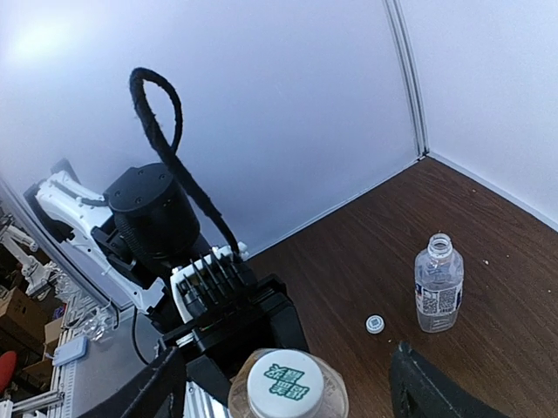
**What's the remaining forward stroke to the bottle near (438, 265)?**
Looks like 20.5 centimeters.

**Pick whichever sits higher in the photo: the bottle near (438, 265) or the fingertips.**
The bottle near (438, 265) is higher in the photo.

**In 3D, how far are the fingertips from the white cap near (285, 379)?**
About 0.9 centimeters.

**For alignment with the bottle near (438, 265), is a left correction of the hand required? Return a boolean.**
false

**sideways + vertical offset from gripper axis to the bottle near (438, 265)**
You'd move 18.8 centimeters right and 10.7 centimeters down.

